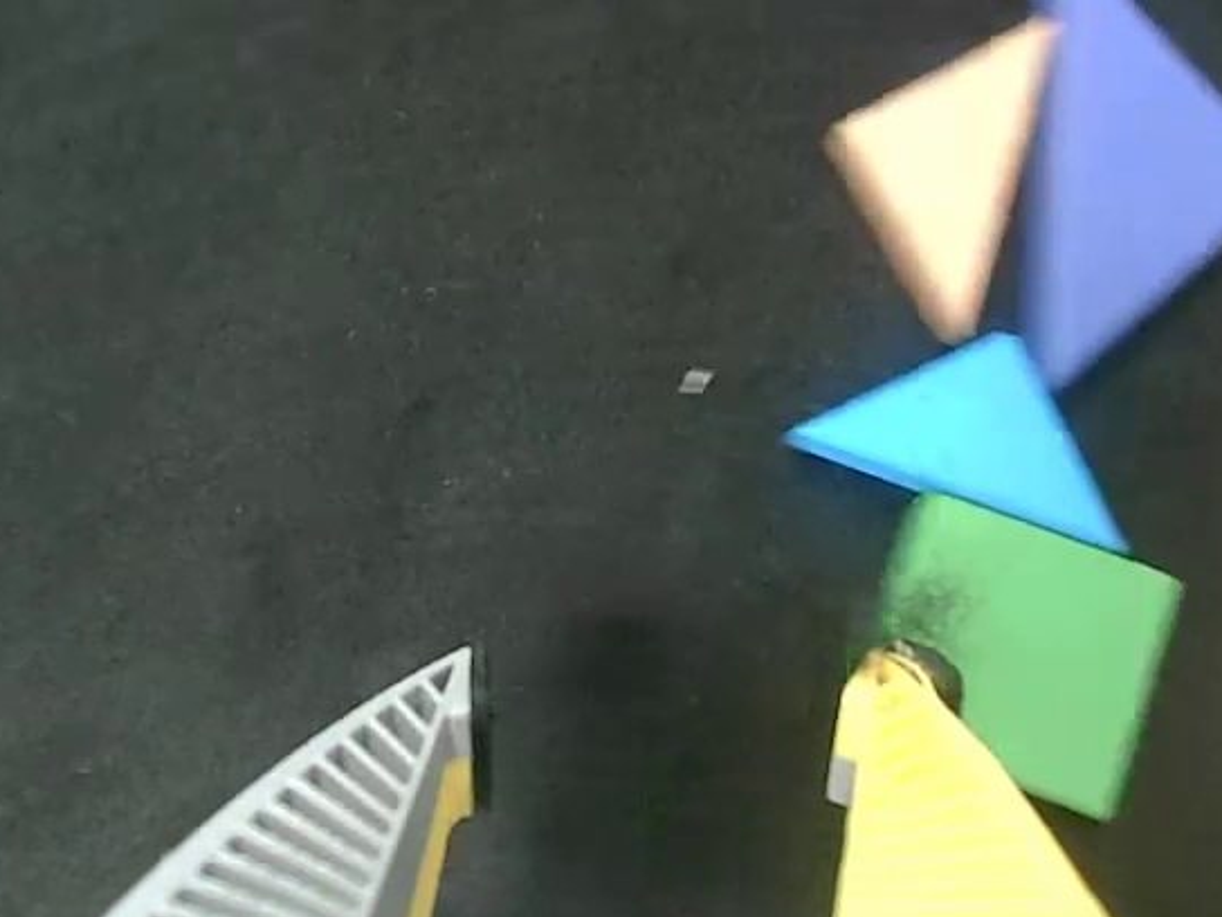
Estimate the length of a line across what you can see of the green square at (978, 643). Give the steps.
Physical size ~ 3.6 cm
Edge pixels: (884, 612), (1148, 700)
Size in pixels = sqrt((1148 - 884)**2 + (700 - 612)**2) = 278 px
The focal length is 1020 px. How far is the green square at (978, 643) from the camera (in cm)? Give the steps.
Depth = focal length * physical size / size in pixels = 1020 * 3.6 / 278 = 13.2 cm
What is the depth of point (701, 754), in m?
0.145
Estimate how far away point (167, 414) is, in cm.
15.0
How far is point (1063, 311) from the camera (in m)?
0.139
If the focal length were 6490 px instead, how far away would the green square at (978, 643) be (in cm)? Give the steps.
Depth = focal length * physical size / size in pixels = 6490 * 3.6 / 278 = 84.0 cm
